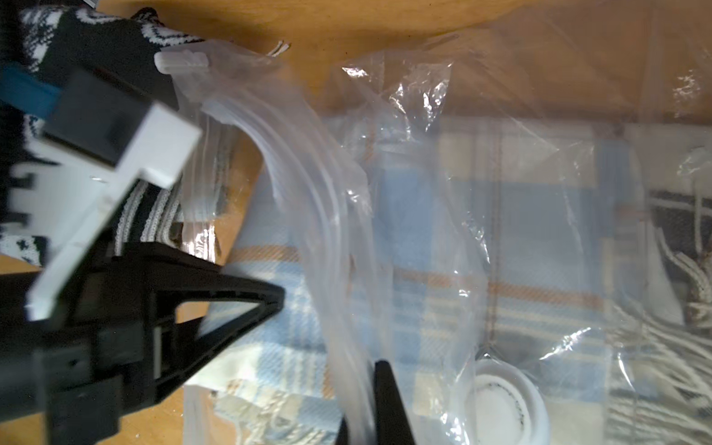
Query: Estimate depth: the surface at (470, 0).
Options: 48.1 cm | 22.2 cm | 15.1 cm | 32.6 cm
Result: 32.6 cm
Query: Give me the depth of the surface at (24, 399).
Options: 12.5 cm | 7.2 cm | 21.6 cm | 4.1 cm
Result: 12.5 cm
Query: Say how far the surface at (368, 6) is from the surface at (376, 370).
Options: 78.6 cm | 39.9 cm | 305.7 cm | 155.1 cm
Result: 39.9 cm
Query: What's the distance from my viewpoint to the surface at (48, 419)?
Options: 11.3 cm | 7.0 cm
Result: 11.3 cm
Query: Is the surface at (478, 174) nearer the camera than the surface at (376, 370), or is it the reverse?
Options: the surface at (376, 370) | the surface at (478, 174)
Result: the surface at (376, 370)
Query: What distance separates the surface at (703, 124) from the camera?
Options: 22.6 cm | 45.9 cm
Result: 22.6 cm
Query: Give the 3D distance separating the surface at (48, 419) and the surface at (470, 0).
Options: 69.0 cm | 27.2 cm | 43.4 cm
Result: 43.4 cm
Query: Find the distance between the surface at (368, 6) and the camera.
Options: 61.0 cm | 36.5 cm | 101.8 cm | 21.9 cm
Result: 36.5 cm
